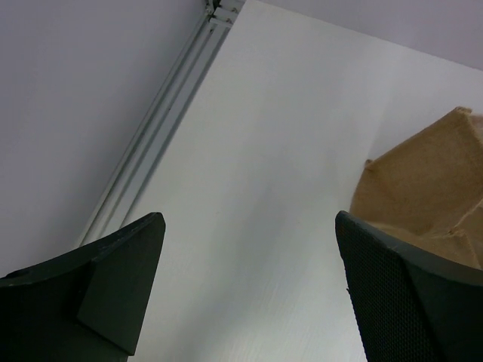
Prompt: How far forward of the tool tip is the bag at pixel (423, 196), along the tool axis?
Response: approximately 135mm

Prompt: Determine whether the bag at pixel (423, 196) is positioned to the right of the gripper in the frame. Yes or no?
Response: yes

